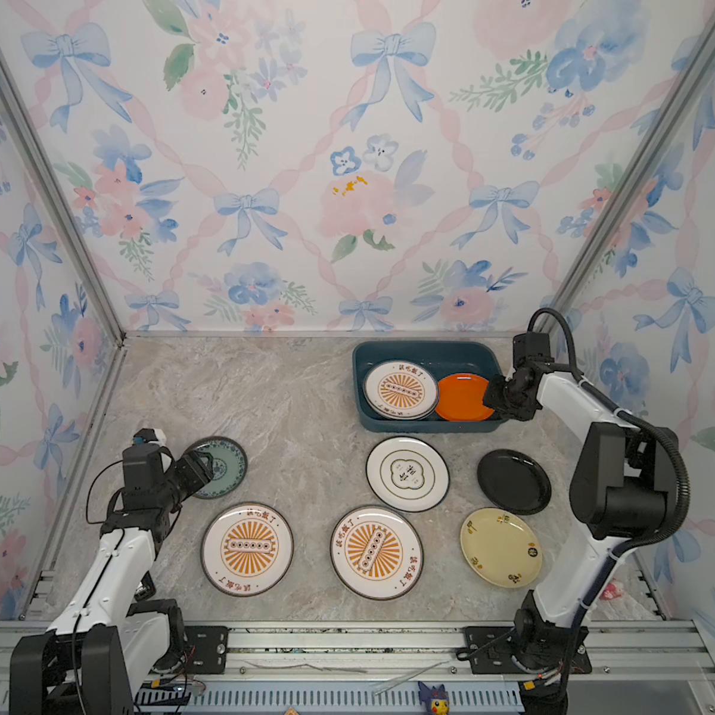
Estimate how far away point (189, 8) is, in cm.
72.8
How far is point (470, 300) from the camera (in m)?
1.18
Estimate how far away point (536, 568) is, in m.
0.83
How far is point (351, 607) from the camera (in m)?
0.80
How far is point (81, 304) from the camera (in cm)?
109.9
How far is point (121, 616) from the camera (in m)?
0.49
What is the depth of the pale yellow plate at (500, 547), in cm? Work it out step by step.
Physical span ≈ 15.1 cm
Edges: (461, 547), (539, 547)
Span in pixels = 539 - 461 = 78 px
Focal length ≈ 440 px
Depth = focal length · physical span / span in pixels = 440 · 15.1 / 78 = 85.2 cm
